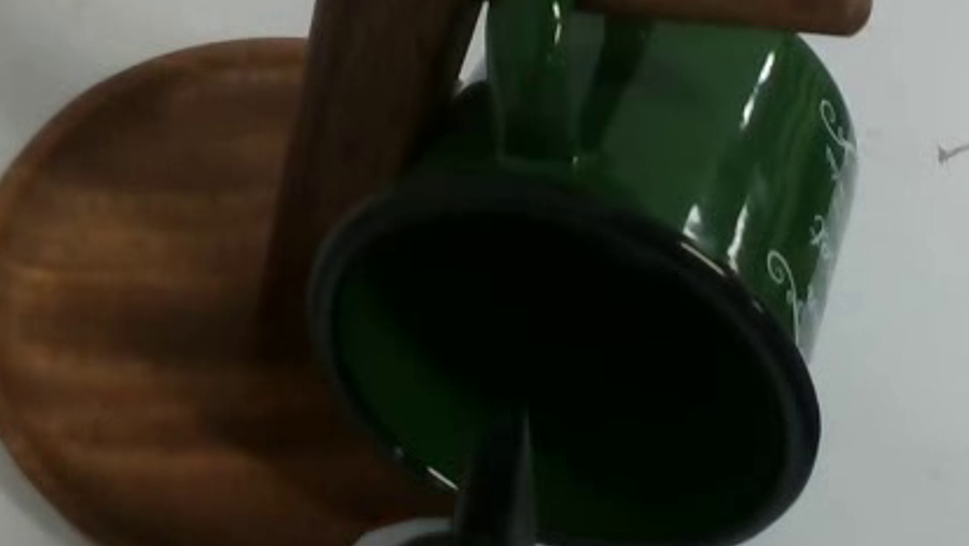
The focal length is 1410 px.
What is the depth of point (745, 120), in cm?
24.7
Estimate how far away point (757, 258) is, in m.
0.233
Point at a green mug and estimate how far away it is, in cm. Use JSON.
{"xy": [621, 298], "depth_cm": 31.3}
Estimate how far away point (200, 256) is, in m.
0.330
